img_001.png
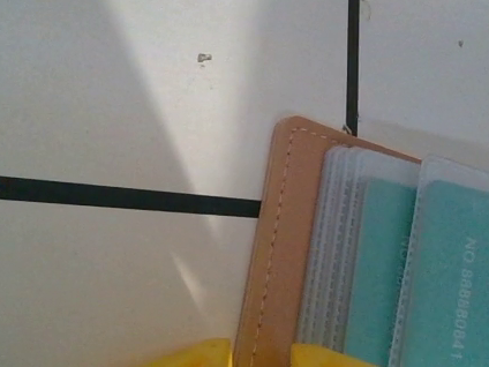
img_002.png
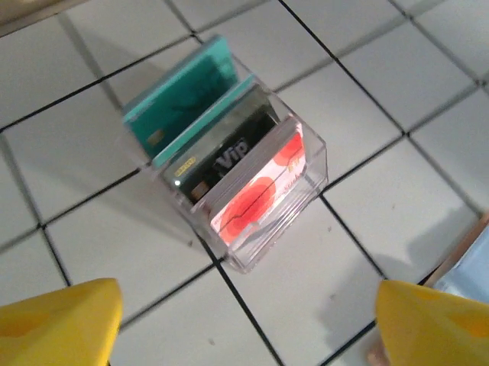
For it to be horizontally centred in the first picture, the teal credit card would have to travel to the left.
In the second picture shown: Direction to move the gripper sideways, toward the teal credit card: left.
